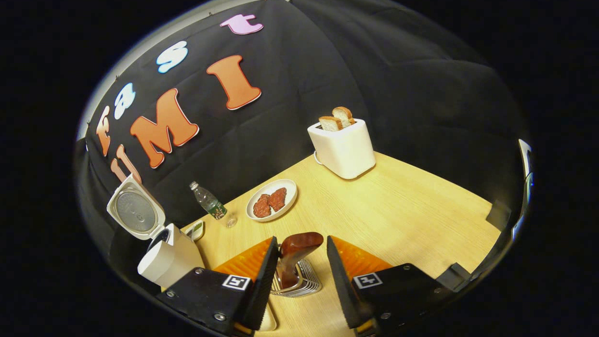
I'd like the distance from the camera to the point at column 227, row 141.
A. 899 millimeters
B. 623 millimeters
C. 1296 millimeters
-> B
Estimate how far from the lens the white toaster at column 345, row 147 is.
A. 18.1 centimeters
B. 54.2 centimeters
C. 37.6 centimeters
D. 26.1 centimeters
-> C
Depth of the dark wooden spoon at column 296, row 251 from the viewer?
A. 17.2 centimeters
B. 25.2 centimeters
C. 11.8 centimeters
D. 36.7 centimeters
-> C
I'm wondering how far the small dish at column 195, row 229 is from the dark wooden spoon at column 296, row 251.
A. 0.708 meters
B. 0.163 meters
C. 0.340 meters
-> A
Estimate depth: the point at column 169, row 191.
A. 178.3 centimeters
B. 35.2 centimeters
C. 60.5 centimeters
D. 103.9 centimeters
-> C
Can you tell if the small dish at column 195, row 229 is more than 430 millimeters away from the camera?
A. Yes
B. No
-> A
